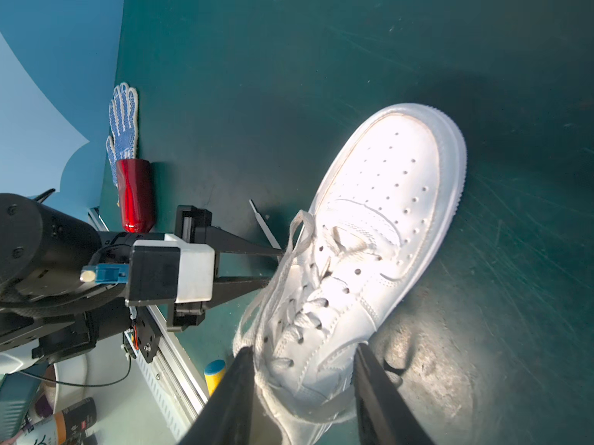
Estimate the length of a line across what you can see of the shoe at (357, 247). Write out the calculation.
True size ~ 19.4 cm
Opposite edges: (271, 418), (429, 107)
Size in pixels = sqrt((429 - 271)**2 + (418 - 107)**2) = 349 px
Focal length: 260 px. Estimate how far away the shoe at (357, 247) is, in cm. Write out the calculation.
Depth = focal length * true size / size in pixels = 260 * 19.4 / 349 = 14.5 cm
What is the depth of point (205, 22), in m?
0.344
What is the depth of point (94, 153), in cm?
60.8
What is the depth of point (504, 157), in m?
0.163
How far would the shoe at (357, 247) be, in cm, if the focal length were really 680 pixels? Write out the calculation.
Depth = focal length * true size / size in pixels = 680 * 19.4 / 349 = 37.8 cm
